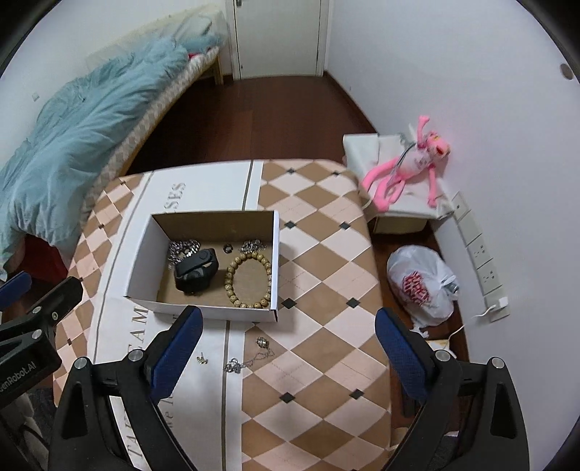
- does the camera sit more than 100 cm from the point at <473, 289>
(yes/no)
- no
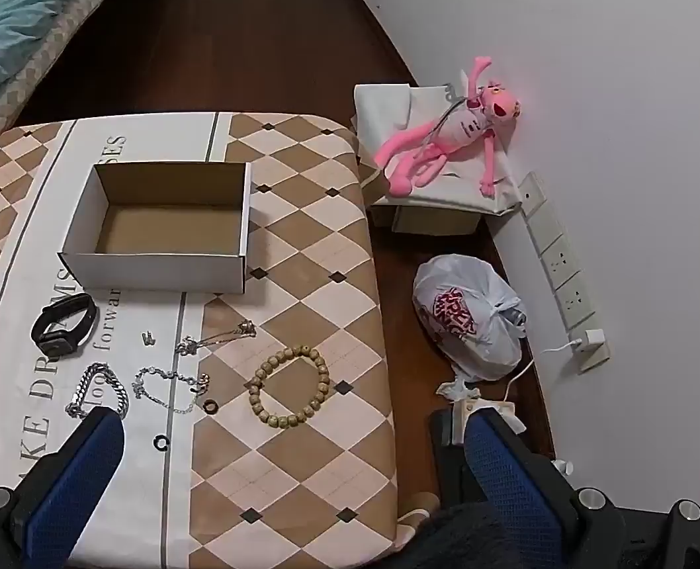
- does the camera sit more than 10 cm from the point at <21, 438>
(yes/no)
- yes
